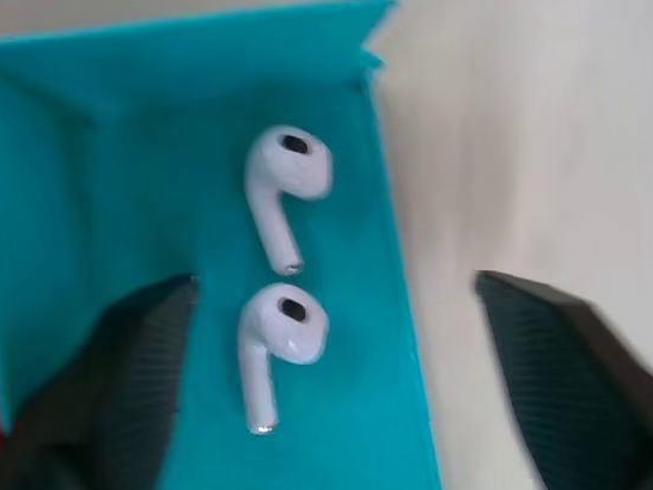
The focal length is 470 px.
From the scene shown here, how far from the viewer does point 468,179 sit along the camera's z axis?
14.1 cm

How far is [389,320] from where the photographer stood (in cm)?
12.6

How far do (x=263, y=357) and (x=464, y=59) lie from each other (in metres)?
0.11

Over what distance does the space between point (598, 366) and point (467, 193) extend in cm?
8.2

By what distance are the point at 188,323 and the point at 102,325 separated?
23 millimetres

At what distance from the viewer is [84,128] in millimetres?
120

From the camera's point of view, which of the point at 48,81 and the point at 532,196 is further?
the point at 532,196

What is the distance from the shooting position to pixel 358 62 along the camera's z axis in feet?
0.39

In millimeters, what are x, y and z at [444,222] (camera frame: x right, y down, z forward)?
(34, -6, 139)

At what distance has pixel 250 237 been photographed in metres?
0.12

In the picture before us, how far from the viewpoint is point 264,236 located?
0.386 ft

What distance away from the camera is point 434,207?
139 mm

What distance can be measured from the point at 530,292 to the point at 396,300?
0.158 ft

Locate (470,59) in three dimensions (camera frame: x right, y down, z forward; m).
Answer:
(0.044, -0.057, 0.145)

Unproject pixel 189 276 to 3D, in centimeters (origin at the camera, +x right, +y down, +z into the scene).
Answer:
(-2.7, 0.6, 9.3)

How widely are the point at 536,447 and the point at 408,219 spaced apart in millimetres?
73

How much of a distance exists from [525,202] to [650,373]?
87mm

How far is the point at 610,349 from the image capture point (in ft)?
0.22

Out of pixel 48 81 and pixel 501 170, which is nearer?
pixel 48 81

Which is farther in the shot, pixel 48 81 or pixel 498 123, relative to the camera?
pixel 498 123

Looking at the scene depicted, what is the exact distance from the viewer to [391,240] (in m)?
0.13
